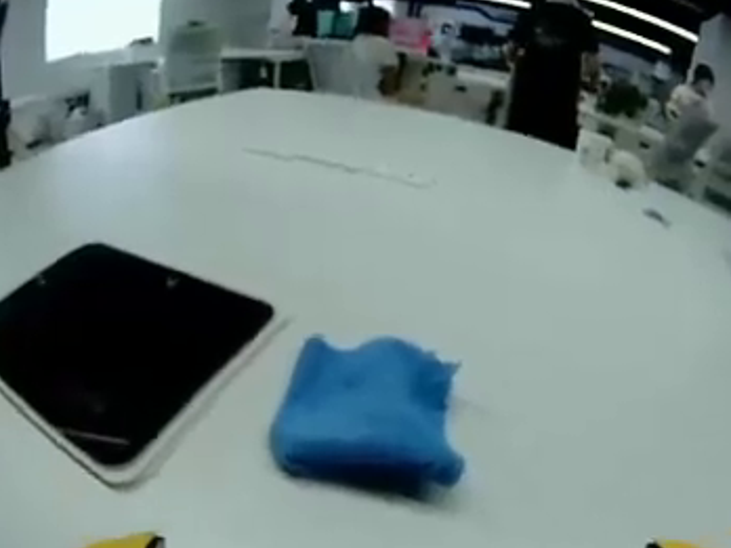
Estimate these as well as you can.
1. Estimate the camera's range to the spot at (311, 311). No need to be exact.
Approx. 31 centimeters
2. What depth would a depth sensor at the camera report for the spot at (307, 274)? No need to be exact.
Approx. 35 centimeters
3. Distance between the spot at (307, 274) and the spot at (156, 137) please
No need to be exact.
Approx. 58 centimeters
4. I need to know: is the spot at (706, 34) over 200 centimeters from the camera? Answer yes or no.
Yes
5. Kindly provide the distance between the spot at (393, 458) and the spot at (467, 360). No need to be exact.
Approx. 12 centimeters
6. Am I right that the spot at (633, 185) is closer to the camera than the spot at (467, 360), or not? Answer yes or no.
No
